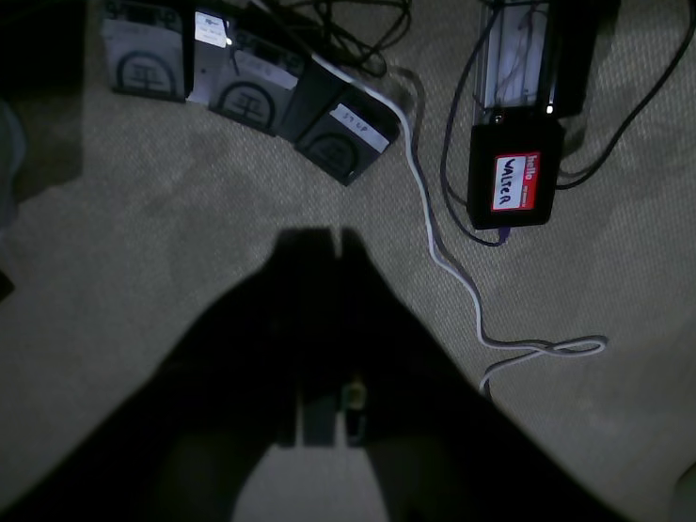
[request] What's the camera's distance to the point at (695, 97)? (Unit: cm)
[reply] 66.6 cm
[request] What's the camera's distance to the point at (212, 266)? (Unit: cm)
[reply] 75.8 cm
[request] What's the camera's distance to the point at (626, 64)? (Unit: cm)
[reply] 64.2 cm
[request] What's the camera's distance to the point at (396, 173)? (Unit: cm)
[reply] 70.6 cm
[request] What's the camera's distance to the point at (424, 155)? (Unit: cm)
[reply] 68.9 cm
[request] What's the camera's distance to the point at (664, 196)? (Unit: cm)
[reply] 73.4 cm
